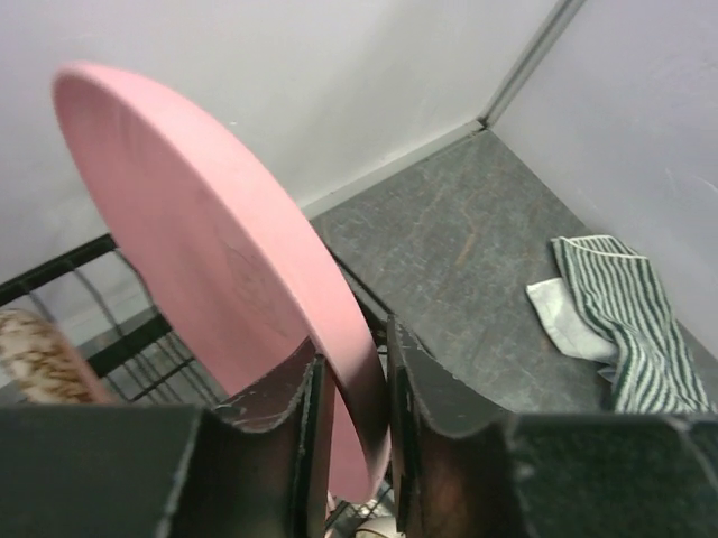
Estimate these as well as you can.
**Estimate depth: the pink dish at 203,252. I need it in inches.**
8.5 inches

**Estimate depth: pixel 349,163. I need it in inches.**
24.7 inches

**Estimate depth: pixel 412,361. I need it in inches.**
4.0 inches

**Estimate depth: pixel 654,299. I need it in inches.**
28.3 inches

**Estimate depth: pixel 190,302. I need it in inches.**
9.4 inches

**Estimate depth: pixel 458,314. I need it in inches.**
24.0 inches

